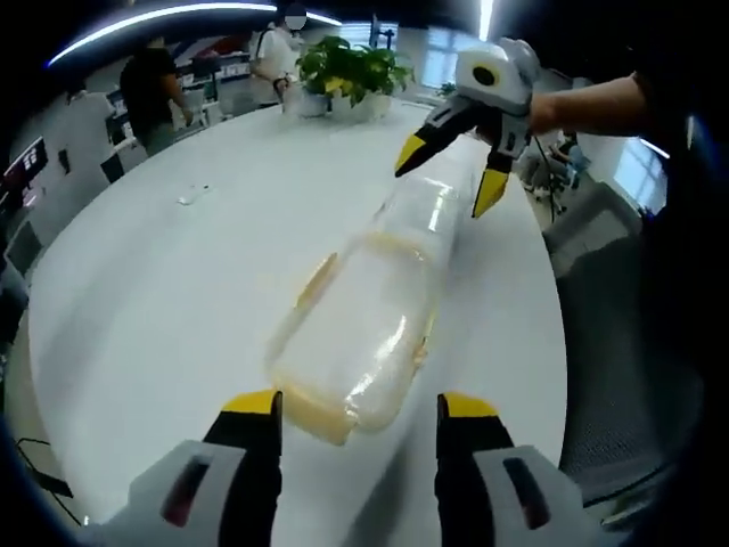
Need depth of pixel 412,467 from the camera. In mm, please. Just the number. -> 129
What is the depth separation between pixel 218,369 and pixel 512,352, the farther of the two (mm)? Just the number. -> 30
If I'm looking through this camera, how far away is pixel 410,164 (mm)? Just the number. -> 215
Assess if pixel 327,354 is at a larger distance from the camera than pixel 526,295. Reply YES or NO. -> NO
